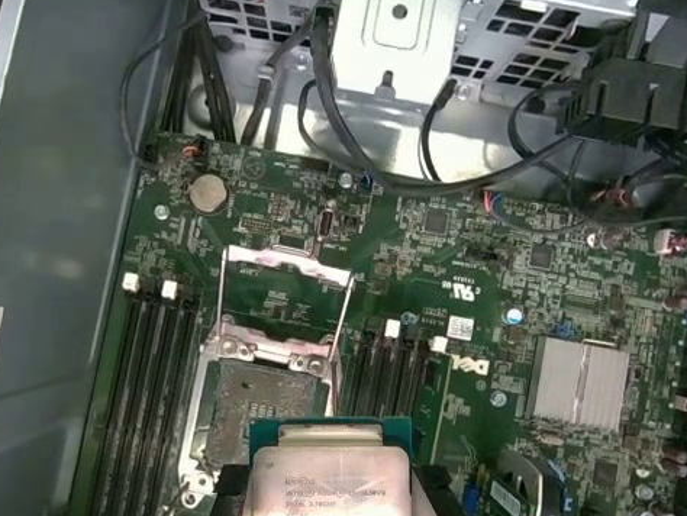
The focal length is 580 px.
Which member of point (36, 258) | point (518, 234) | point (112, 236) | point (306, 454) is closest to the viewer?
point (306, 454)

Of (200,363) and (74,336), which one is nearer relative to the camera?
(74,336)

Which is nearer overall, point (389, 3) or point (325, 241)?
point (389, 3)

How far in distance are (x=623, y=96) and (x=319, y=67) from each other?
126 millimetres

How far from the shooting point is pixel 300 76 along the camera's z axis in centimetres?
32.9

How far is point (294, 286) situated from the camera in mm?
305

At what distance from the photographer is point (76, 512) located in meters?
0.288

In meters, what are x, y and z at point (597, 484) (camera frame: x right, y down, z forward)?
(0.131, 0.118, 0.304)

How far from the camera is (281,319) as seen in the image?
30.3 cm

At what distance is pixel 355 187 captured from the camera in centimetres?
31.1

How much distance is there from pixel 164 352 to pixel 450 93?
0.208m

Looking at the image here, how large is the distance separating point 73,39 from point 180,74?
127 mm

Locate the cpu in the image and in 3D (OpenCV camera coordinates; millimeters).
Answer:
[326, 513], at (-4, 67, 150)

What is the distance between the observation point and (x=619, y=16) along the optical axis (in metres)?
0.245

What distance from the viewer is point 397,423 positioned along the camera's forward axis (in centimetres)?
16.6

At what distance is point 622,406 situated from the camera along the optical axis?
0.307 metres

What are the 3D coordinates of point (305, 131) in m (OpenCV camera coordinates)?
(-0.022, -0.071, 0.323)

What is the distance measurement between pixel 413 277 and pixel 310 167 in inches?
3.17
